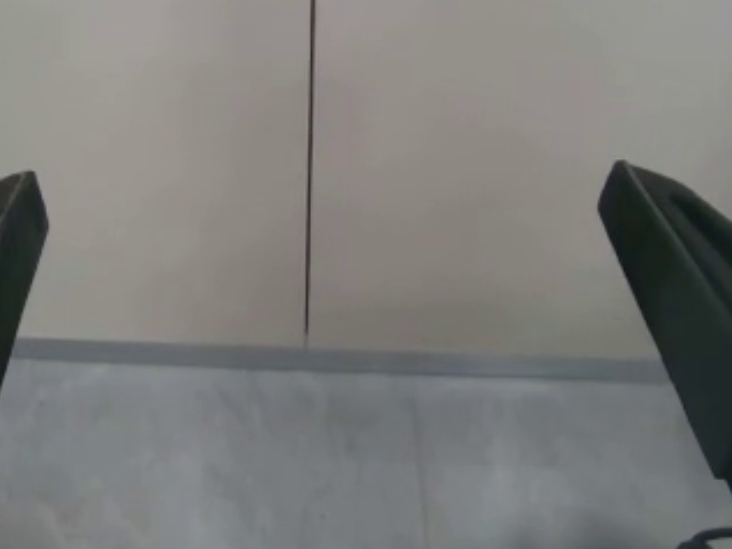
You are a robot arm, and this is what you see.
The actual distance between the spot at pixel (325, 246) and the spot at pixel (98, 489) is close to 0.34 meters.
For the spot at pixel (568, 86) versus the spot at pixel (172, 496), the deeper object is the spot at pixel (172, 496).
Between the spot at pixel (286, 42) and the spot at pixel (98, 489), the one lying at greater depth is the spot at pixel (98, 489).
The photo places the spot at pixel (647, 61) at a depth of 0.52 meters.
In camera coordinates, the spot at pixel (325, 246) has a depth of 0.63 meters.
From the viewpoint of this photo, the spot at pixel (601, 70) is 0.52 meters away.
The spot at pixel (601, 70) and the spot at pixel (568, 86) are 0.02 meters apart.
